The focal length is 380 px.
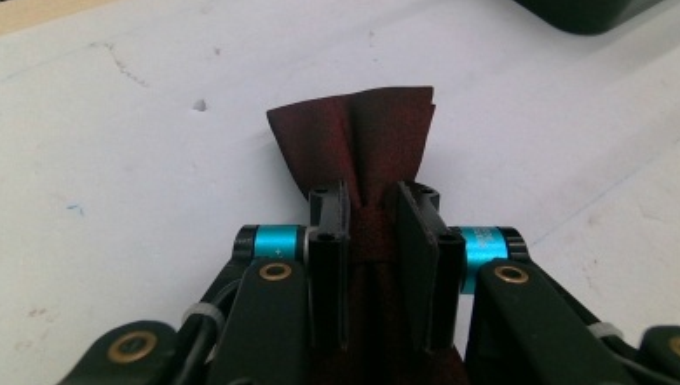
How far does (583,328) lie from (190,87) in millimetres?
158

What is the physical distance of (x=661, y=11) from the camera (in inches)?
7.44

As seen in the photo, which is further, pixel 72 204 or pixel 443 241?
pixel 72 204

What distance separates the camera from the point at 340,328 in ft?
0.260

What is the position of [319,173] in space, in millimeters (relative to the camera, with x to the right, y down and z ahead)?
(-6, -6, 111)

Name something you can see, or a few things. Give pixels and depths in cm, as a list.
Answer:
- dark red cloth [358,143]: 11.7 cm

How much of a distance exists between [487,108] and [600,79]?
0.183ft

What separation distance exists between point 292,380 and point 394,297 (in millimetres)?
47

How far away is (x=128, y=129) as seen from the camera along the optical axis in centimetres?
14.8

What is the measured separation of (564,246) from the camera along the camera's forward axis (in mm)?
124

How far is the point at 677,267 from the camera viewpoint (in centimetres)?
12.1

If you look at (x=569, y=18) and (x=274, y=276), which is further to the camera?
(x=569, y=18)

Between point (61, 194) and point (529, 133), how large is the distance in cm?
17.5

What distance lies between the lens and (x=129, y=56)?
0.170 m

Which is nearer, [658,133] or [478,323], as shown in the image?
[478,323]

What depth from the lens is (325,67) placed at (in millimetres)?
167

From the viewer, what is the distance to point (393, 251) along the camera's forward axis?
9.5 centimetres

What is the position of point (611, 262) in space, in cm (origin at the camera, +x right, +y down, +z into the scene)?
(8.7, 2.2, 12.1)
